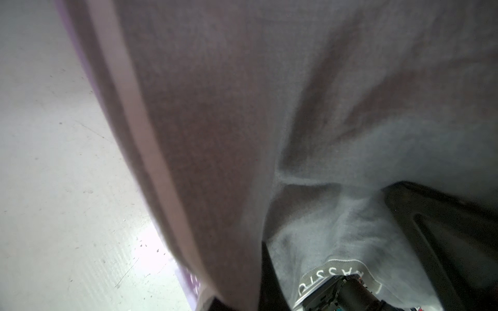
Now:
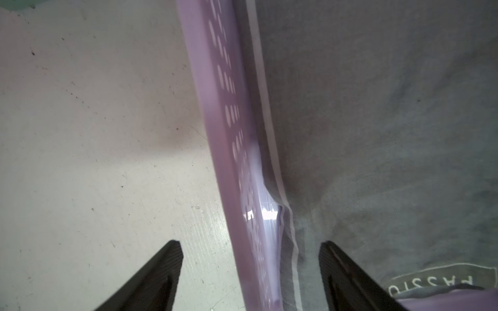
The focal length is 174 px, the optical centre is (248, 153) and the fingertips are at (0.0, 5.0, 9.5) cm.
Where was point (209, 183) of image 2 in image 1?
[102, 170]
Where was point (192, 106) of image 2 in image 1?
[75, 103]
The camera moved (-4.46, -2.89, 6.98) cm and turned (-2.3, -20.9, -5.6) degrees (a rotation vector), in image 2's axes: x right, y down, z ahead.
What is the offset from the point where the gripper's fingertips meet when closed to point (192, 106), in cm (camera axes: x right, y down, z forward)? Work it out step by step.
Same point in image 1: (75, 103)
Lens distortion: small
Without the rotation = (75, 103) rotated by (2.3, 20.9, 5.6) degrees = (174, 97)
Parallax in x = 174 − 192 = -18 px
Pixels from centre = 174 − 248 = -74 px
Depth = (focal length × move right − pixels from centre × move ahead) / parallax = (174 × (-4.46) − (-74) × 6.98) / (-18) = (-776.04 − (-516.52)) / (-18) = -259.52 / (-18) = 14.4 cm
Right of the camera ≈ -4.7 cm
Down from the camera ≈ -3.6 cm
Offset = (right, down, depth) − fingertips = (-4.7, -3.6, 14.4) − (0.0, 5.0, 9.5) = (-4.7, -8.6, 4.9) cm
If I closed now, would that point be between the fingertips? no
